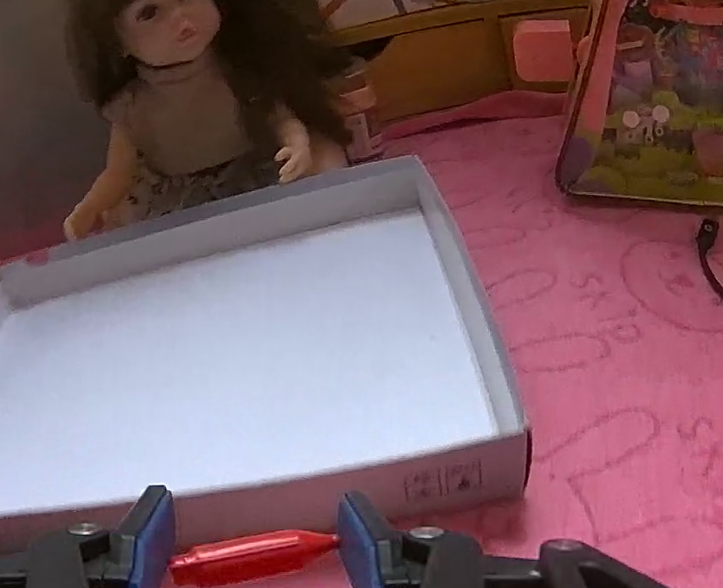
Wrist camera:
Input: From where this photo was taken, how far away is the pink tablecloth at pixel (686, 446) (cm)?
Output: 21.6cm
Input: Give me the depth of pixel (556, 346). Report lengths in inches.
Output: 10.8in
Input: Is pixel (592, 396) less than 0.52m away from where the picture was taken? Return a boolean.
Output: true
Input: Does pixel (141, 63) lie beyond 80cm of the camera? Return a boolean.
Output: false
